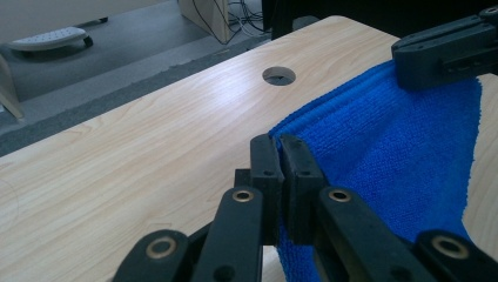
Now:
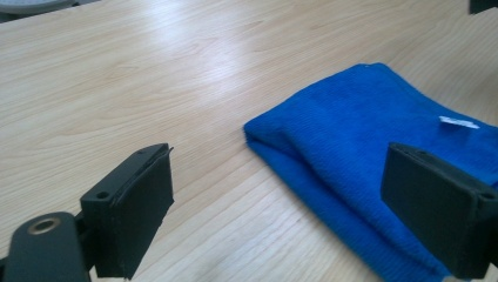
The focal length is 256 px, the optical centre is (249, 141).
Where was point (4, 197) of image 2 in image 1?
out of view
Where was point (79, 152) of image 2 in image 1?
out of view
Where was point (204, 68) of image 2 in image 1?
hidden
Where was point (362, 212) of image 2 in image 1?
out of view
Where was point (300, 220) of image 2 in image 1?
out of view
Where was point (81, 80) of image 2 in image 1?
[108, 250]
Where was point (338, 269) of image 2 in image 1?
out of view
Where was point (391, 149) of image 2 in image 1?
on the gripper
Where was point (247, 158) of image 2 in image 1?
out of view
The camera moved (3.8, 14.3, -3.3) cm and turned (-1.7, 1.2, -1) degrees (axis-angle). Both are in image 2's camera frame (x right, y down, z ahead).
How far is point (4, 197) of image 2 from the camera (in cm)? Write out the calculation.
In image 1: out of view, so can't triangulate
Depth ≈ 16.6 cm
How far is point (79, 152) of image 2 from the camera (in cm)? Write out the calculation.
In image 1: out of view, so can't triangulate
Depth ≈ 19.1 cm
